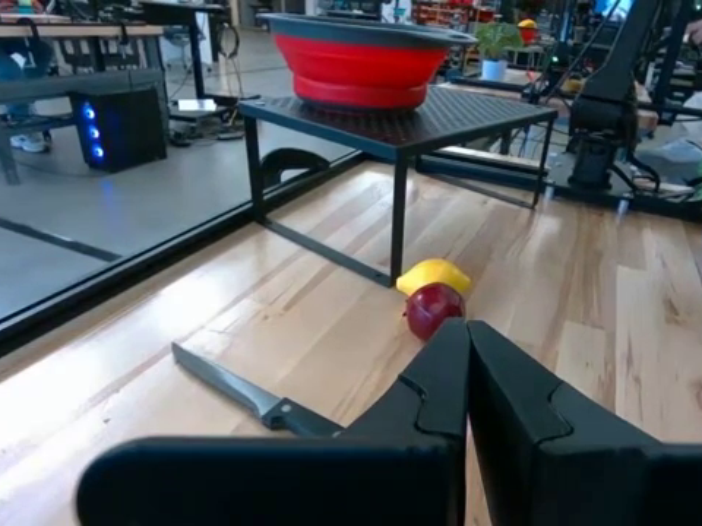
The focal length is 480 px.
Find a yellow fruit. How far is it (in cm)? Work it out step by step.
Location: (435, 271)
Edges: (398, 278), (465, 275)
Span in the image = sqrt((465 - 398)^2 + (278 - 275)^2) = 67 px
Actual span ≈ 6.1 cm
Depth = focal length * actual span / span in the image = 480 * 6.1 / 67 = 43.7 cm
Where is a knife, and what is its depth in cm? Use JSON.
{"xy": [278, 411], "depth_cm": 29.2}
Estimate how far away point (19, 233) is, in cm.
225.8
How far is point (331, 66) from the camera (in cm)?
43.5
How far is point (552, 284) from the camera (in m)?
0.491
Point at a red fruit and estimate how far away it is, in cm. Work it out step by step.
Location: (435, 304)
Edges: (408, 324), (455, 292)
Span in the image = sqrt((455 - 408)^2 + (324 - 292)^2) = 57 px
Actual span ≈ 4.5 cm
Depth = focal length * actual span / span in the image = 480 * 4.5 / 57 = 37.9 cm
